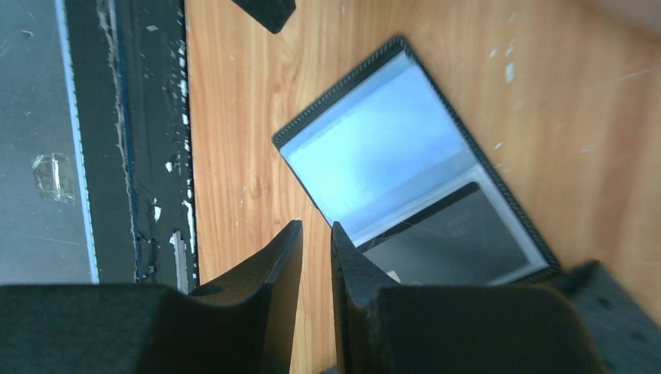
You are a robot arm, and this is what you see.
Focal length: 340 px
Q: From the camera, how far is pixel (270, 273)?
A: 3.5 inches.
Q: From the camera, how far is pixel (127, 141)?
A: 10.9 inches.
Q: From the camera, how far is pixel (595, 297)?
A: 6.2 inches.
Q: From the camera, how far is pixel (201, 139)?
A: 9.9 inches.
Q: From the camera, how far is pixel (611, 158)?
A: 6.5 inches.
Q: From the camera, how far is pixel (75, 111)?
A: 11.5 inches.
